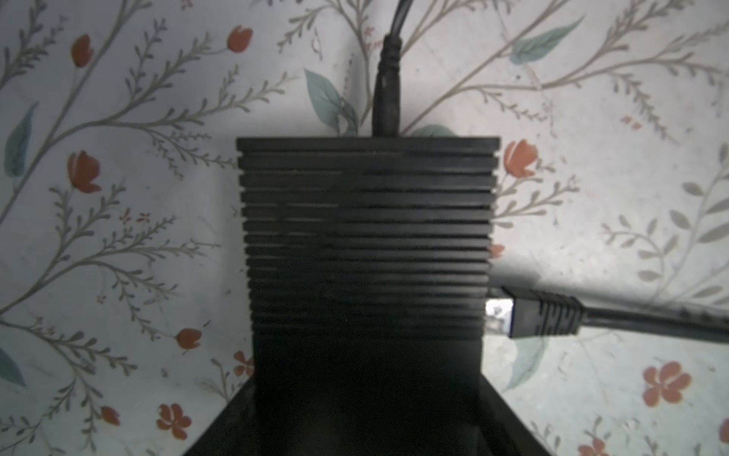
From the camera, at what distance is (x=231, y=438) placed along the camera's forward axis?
0.062 meters

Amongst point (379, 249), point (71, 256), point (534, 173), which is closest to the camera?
point (379, 249)

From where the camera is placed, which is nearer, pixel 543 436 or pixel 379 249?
pixel 379 249

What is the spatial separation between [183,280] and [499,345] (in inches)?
4.98

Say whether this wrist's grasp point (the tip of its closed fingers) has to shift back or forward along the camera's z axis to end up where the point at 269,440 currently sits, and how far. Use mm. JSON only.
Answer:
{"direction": "back", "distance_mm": 17}

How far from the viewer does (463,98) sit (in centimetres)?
8.6

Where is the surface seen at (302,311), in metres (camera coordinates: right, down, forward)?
(-0.017, 0.021, 0.070)

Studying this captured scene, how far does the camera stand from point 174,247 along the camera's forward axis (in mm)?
103

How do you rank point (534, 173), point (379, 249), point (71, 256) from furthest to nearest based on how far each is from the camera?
point (71, 256) → point (534, 173) → point (379, 249)

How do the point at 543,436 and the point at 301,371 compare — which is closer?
the point at 301,371

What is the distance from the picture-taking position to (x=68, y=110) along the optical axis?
0.324 ft

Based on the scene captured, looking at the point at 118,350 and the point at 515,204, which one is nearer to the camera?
the point at 515,204

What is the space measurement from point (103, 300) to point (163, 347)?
1.24 inches

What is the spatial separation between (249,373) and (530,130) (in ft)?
0.451

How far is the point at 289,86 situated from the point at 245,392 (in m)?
0.094

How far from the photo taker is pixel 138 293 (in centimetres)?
10.7

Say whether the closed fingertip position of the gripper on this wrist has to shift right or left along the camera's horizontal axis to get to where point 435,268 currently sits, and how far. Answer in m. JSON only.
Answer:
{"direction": "right", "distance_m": 0.019}

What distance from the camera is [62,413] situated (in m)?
0.119

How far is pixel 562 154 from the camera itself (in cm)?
8.5

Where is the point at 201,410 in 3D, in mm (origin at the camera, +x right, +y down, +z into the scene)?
(-72, 75, 112)

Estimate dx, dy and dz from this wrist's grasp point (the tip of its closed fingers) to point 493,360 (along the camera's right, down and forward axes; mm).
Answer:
(50, -4, 3)

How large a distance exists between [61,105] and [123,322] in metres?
0.084

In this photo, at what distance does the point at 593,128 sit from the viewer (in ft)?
0.274

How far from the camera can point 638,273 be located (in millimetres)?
88

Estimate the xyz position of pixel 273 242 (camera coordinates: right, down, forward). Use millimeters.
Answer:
(-24, 4, 67)

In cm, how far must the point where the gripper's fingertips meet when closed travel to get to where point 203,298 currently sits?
7.0

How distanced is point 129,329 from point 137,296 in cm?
1.5
